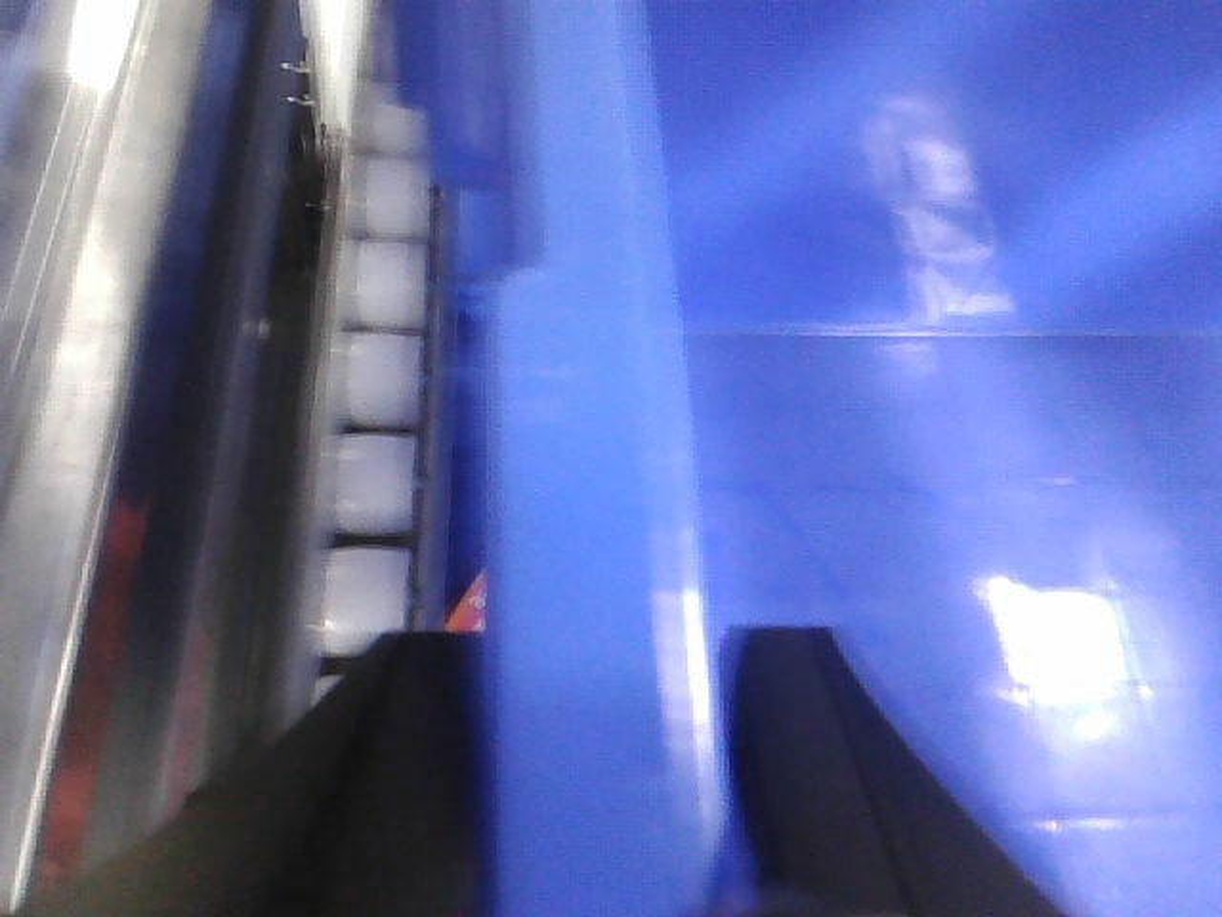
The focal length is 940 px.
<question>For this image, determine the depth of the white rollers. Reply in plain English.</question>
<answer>In camera coordinates, the white rollers has a depth of 318 mm.</answer>
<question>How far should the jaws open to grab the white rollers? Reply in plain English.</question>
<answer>Edge to edge, the white rollers spans 26 mm.</answer>
